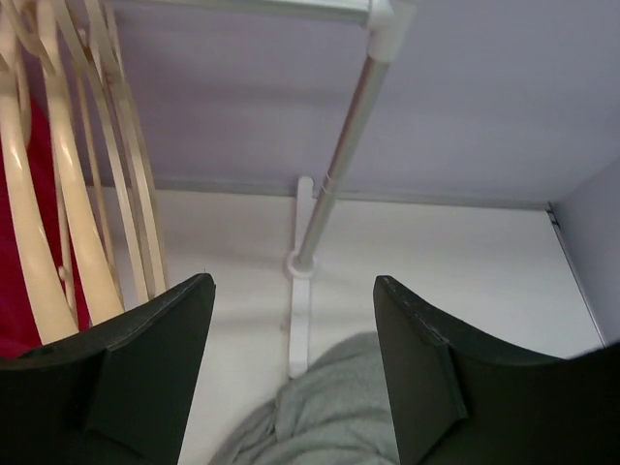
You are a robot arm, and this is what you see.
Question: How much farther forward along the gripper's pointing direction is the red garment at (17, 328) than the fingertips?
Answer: Approx. 0.093 meters.

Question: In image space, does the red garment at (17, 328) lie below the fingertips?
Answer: Yes.

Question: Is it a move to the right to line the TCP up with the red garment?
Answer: no

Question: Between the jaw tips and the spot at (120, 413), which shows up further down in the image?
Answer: The spot at (120, 413).

